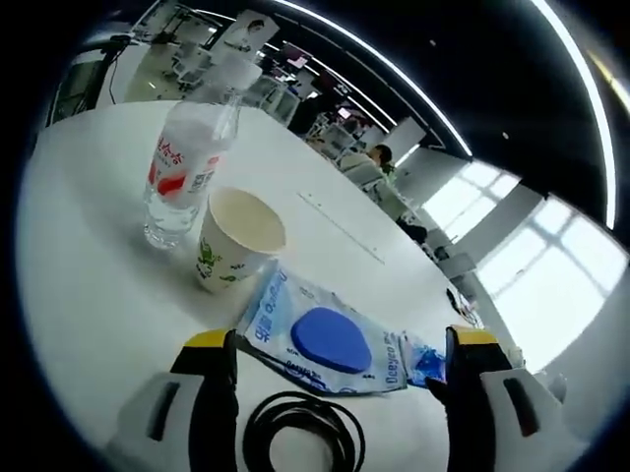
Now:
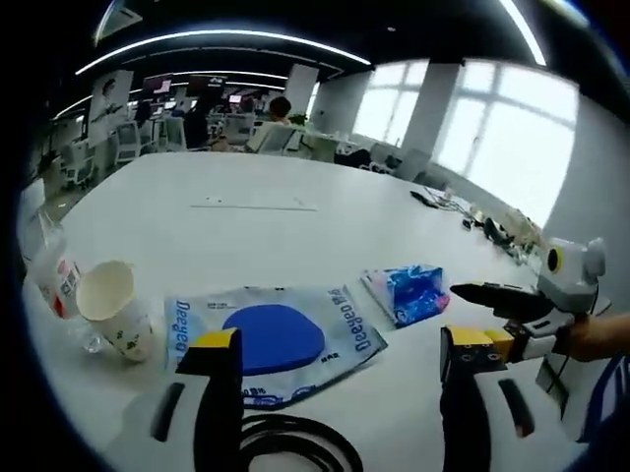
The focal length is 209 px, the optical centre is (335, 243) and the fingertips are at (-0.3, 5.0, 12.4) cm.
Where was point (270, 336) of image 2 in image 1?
[338, 340]
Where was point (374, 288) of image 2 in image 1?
[405, 347]
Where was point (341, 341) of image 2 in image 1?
[378, 370]
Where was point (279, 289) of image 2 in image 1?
[352, 309]
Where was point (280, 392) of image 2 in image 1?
[328, 384]
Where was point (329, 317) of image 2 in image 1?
[378, 349]
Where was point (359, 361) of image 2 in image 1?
[386, 389]
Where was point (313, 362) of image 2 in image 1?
[357, 374]
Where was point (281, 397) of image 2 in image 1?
[328, 388]
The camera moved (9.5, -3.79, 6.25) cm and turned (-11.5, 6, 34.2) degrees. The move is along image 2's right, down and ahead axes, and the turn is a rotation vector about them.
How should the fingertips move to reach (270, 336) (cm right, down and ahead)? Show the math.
Match in image 1: (338, 340)
Lens distortion: too large to triangulate
Depth by eye ≈ 18.5 cm
Right of the camera ≈ -6.5 cm
Down from the camera ≈ 9.3 cm
From the fingertips = (right, down, depth) - fingertips = (-6.5, 9.3, 18.5) - (-0.3, 5.0, 12.4) = (-6.2, 4.3, 6.1) cm
If I closed now, would that point be between the fingertips? no
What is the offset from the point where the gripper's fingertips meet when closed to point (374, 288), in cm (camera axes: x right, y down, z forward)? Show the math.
Match in image 1: (405, 347)
Lens distortion: too large to triangulate
Depth by eye ≈ 29.0 cm
Right of the camera ≈ 5.6 cm
Down from the camera ≈ 6.5 cm
From the fingertips = (right, down, depth) - fingertips = (5.6, 6.5, 29.0) - (-0.3, 5.0, 12.4) = (5.9, 1.5, 16.6) cm
If I closed now, would that point be between the fingertips? no
